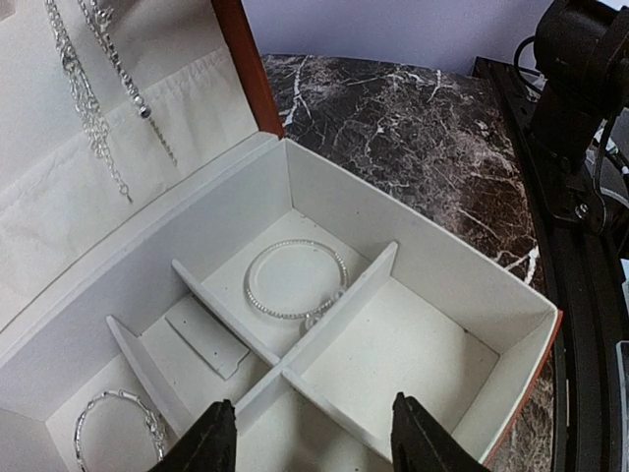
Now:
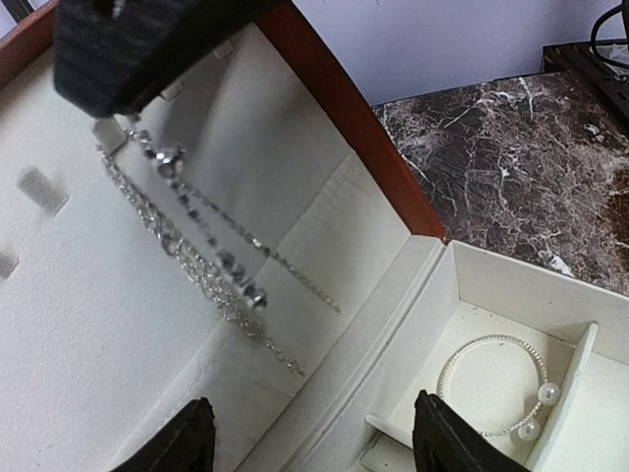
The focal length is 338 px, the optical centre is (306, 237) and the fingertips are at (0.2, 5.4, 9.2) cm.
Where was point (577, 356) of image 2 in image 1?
[370, 264]
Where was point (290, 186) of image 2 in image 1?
[166, 52]
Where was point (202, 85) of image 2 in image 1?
out of view
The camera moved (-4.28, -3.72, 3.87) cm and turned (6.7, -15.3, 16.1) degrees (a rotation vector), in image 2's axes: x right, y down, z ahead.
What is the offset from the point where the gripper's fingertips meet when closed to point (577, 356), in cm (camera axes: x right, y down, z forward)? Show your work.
Match in image 1: (370, 264)
Lens distortion: too large to triangulate
Estimated depth ≈ 12.4 cm
Right of the camera ≈ 13.7 cm
Down from the camera ≈ 6.0 cm
From the fingertips = (right, down, depth) - fingertips = (13.7, 6.0, 12.4) - (0.2, 5.4, 9.2) = (13.5, 0.6, 3.2) cm
Between the fingers? no
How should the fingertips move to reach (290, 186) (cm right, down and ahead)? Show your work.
Match in image 1: (166, 52)
Lens distortion: too large to triangulate
Estimated depth ≈ 12.8 cm
Right of the camera = (x - centre x) * depth / focal length = (290 - 306) * 12.8 / 338 = -0.6 cm
Down from the camera = (y - centre y) * depth / focal length = (186 - 237) * 12.8 / 338 = -1.9 cm
From the fingertips = (right, down, depth) - fingertips = (-0.6, -1.9, 12.8) - (0.2, 5.4, 9.2) = (-0.8, -7.3, 3.6) cm
Between the fingers? no
